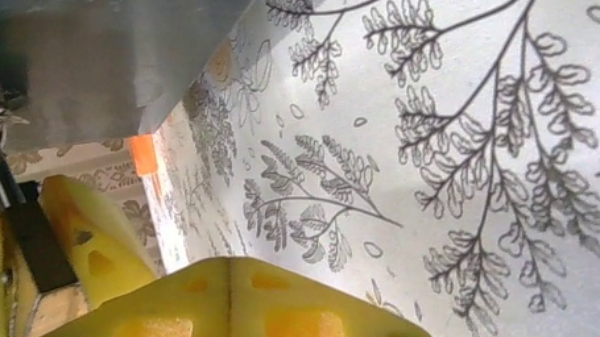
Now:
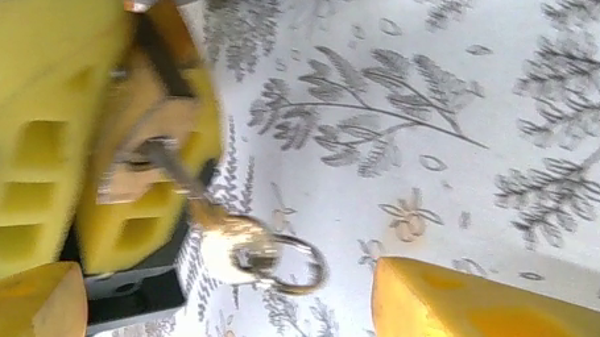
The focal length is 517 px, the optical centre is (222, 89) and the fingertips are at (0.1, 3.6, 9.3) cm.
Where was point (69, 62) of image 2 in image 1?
out of view
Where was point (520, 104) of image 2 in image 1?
[408, 174]
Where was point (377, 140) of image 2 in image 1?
[329, 230]
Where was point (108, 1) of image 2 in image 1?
out of view
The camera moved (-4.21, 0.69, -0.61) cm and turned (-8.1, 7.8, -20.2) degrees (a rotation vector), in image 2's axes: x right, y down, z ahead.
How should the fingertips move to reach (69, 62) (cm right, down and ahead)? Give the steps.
Same point in image 1: out of view, so can't triangulate
Depth by eye ≈ 9.1 cm
Right of the camera = (x - centre x) · depth / focal length = (69 - 222) · 9.1 / 517 = -2.7 cm
Down from the camera = (y - centre y) · depth / focal length = (62 - 89) · 9.1 / 517 = -0.5 cm
Offset = (right, down, depth) - fingertips = (-2.7, -0.5, 9.1) - (0.1, 3.6, 9.3) = (-2.8, -4.1, -0.2) cm
Between the fingers? no
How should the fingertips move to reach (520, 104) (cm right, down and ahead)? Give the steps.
Same point in image 1: (408, 174)
Lens distortion: small
Corrected for the turn = (408, 174) rotated by (8.1, -7.8, 20.2) degrees = (305, 144)
Disparity in x = 305 - 520 = -215 px
Pixels from centre = 305 - 222 = 83 px
Depth = (focal length · move right - pixels from centre · move ahead) / disparity = (517 · (-4.21) - 83 · (-0.61)) / (-215) = (-2176.57 - (-50.63)) / (-215) = -2125.94 / (-215) = 9.9 cm
Right of the camera = (x - centre x) · depth / focal length = (520 - 222) · 9.9 / 517 = 5.7 cm
Down from the camera = (y - centre y) · depth / focal length = (104 - 89) · 9.9 / 517 = 0.3 cm
Offset = (right, down, depth) - fingertips = (5.7, 0.3, 9.9) - (0.1, 3.6, 9.3) = (5.6, -3.3, 0.6) cm
Between the fingers? no
